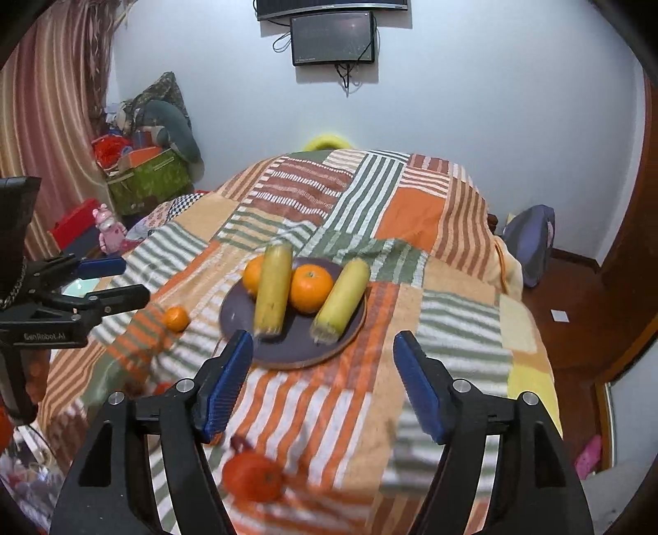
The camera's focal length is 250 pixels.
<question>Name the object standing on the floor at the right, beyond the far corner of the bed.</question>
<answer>a dark blue backpack</answer>
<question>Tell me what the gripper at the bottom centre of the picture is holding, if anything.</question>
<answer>nothing, its jaws are open and empty</answer>
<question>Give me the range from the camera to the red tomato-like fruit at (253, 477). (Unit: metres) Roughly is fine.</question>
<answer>0.14</answer>
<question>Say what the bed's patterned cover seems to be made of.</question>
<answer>It seems to be made of fabric.</answer>
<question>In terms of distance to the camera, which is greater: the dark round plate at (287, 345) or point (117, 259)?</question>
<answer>dark round plate at (287, 345)</answer>
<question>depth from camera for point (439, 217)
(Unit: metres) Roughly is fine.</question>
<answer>0.46</answer>
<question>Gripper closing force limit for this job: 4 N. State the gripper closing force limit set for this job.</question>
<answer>4 N</answer>
